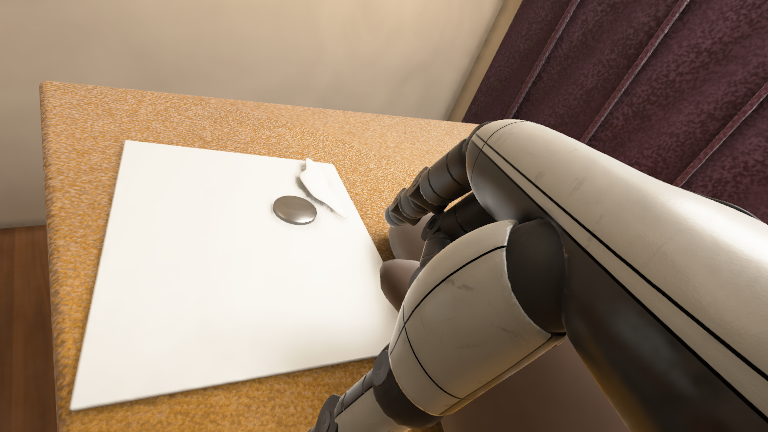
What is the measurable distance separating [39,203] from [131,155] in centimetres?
100.4

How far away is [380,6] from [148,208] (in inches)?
50.67

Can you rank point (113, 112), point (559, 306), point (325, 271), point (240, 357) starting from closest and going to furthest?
point (559, 306)
point (240, 357)
point (325, 271)
point (113, 112)

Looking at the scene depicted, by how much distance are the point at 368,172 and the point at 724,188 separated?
117.8cm

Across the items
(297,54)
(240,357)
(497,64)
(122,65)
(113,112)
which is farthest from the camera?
(497,64)

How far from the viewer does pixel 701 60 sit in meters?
1.197

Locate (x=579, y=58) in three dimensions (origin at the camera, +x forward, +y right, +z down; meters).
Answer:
(1.476, 0.776, -0.625)

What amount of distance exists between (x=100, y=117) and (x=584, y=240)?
77.6cm

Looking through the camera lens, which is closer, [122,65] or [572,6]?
[122,65]

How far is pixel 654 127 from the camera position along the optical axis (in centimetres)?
131.0

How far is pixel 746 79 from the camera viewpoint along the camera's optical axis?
112.3 centimetres

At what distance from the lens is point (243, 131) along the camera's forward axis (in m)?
0.764

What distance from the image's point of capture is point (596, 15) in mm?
1415

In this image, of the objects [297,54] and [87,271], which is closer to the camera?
[87,271]

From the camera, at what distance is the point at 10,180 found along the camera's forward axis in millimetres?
1146

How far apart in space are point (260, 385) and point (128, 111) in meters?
0.579

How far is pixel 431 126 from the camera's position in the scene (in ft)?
4.038

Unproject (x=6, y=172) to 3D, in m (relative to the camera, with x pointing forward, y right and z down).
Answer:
(1.128, -1.145, -0.132)

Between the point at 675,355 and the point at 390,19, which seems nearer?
the point at 675,355

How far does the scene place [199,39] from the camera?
1.184 m

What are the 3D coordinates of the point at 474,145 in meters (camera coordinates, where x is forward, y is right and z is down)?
(0.155, 0.038, -0.029)

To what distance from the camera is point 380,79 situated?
167.8 cm

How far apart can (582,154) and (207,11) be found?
1.349 m
